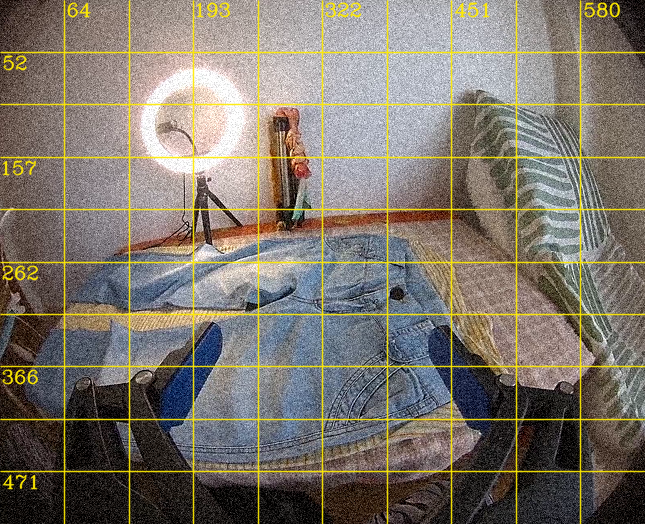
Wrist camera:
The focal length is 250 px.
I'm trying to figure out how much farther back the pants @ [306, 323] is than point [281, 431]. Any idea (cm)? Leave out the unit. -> 13.2
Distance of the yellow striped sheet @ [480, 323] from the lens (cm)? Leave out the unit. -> 33.4
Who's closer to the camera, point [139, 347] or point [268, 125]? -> point [139, 347]
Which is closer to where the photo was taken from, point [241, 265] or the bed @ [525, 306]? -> bed @ [525, 306]
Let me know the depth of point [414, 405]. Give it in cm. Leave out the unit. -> 24.2
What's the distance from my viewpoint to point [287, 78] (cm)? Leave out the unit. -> 51.4
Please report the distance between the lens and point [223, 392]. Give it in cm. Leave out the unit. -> 28.0
